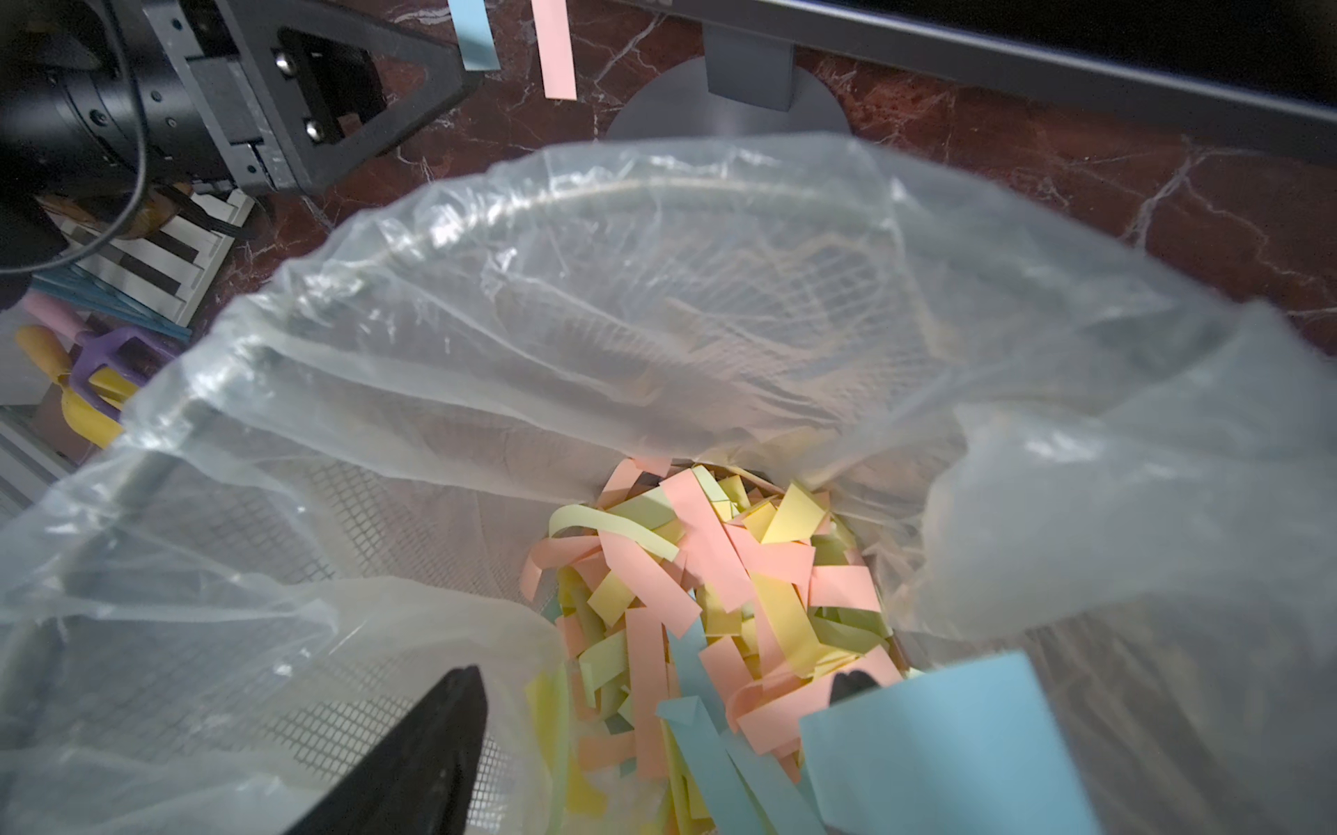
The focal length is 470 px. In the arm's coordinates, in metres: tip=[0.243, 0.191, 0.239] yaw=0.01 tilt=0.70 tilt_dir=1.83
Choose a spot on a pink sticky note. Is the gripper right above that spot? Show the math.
Pink sticky note: at (634, 563)
Spot straight below the gripper: (717, 589)
Error right in the picture ≈ -0.044 m
Error up in the picture ≈ 0.011 m
Picture right, in the arm's axes = (cos(yaw), sin(yaw)) = (cos(0.01), sin(0.01)) = (1.000, 0.010)
Picture up, in the arm's axes = (-sin(yaw), cos(yaw)) = (-0.010, 1.000)
Move = error right * picture right + error up * picture up = -0.044 * (1.000, 0.010) + 0.011 * (-0.010, 1.000) = (-0.044, 0.011) m
New position = tip + move = (0.243, 0.191) + (-0.044, 0.011) = (0.199, 0.202) m
Distance to move = sqrt((-0.044)^2 + 0.011^2) = 0.045 m
Lined up (within 0.02 m)? 0.045 >= 0.02, so no
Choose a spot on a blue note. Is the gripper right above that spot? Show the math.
Blue note: at (940, 755)
Spot straight below the gripper: (717, 589)
Error right in the picture ≈ 0.040 m
Error up in the picture ≈ 0.007 m, after correcting for the viewing angle (in raw pixels, the point is below the landing spot)
Picture right, in the arm's axes = (cos(yaw), sin(yaw)) = (cos(0.01), sin(0.01)) = (1.000, 0.010)
Picture up, in the arm's axes = (-sin(yaw), cos(yaw)) = (-0.010, 1.000)
Move = error right * picture right + error up * picture up = 0.040 * (1.000, 0.010) + 0.007 * (-0.010, 1.000) = (0.040, 0.007) m
New position = tip + move = (0.243, 0.191) + (0.040, 0.007) = (0.283, 0.198) m
Distance to move = sqrt(0.040^2 + 0.007^2) = 0.041 m
Lined up (within 0.02 m)? 0.041 >= 0.02, so no
